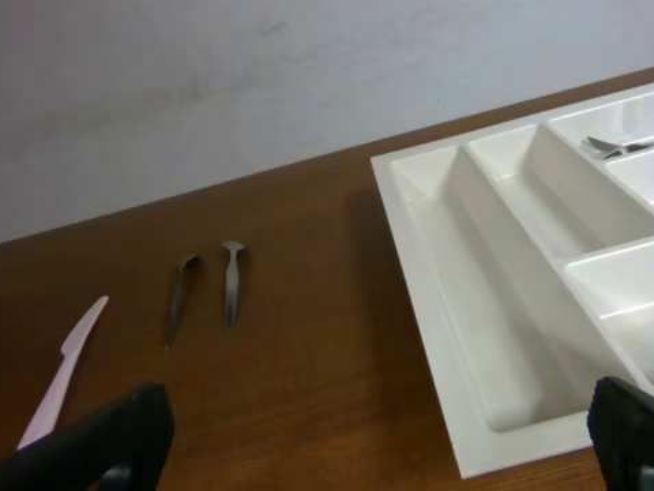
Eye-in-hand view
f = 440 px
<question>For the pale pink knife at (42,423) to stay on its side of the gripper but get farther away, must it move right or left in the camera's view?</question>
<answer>left</answer>
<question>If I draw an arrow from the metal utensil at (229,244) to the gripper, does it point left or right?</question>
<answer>right</answer>
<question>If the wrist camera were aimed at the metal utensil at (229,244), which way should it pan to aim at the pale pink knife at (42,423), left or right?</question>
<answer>left</answer>
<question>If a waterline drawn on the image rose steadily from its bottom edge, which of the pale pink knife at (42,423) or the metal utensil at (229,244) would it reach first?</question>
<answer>the pale pink knife</answer>
